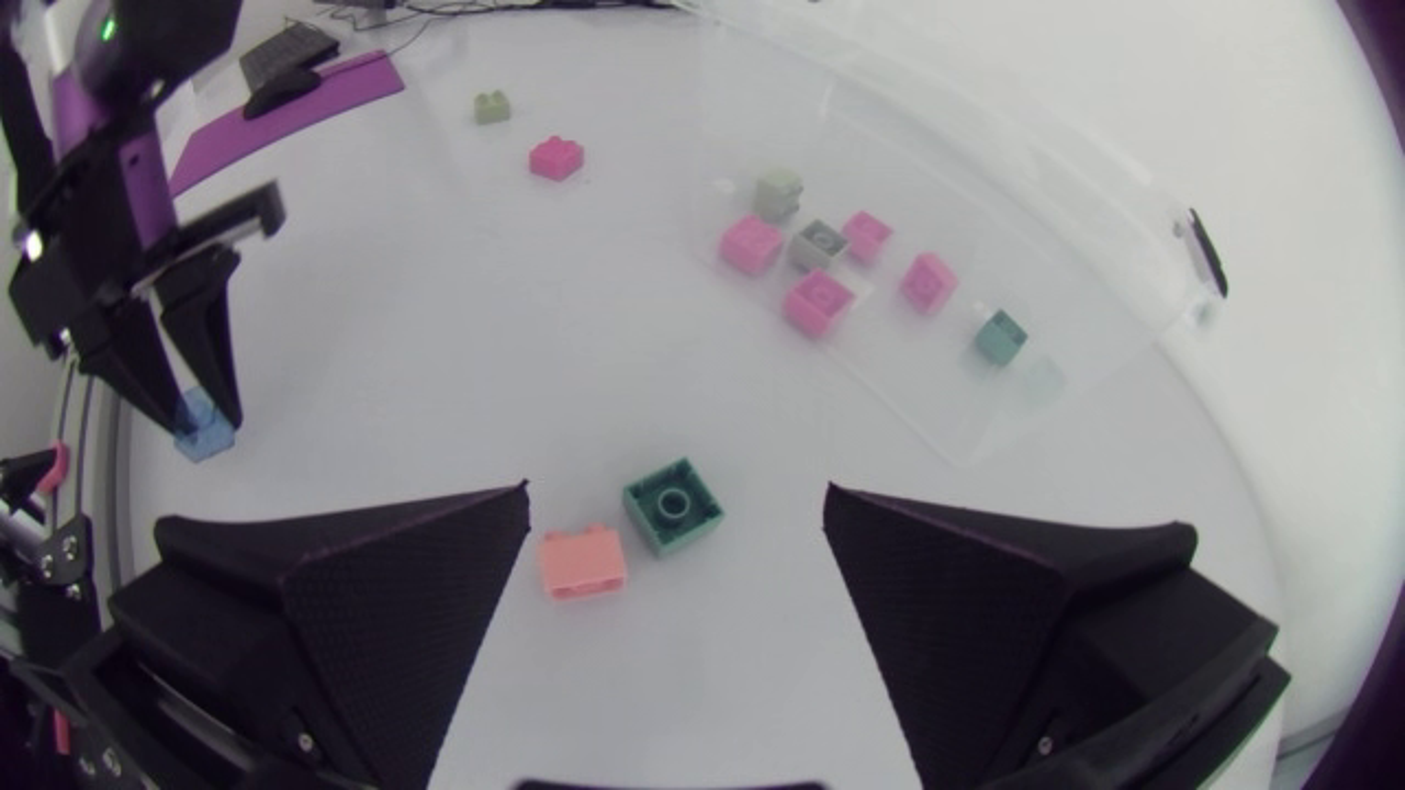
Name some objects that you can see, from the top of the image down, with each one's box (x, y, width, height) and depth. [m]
- clear plastic container: [685, 0, 533, 463]; 0.406 m
- teal toy brick: [474, 90, 38, 35]; 0.400 m
- bright pink toy brick: [529, 136, 55, 46]; 0.350 m
- teal toy brick: [753, 167, 50, 57]; 0.339 m
- bright pink toy brick: [841, 211, 52, 55]; 0.335 m
- bright pink toy brick: [720, 215, 64, 59]; 0.309 m
- teal toy brick: [788, 219, 59, 53]; 0.314 m
- bright pink toy brick: [900, 252, 59, 62]; 0.318 m
- bright pink toy brick: [784, 270, 70, 68]; 0.287 m
- teal toy brick: [975, 309, 52, 57]; 0.300 m
- teal toy brick: [623, 459, 101, 98]; 0.209 m
- bright pink toy brick: [538, 524, 90, 77]; 0.173 m

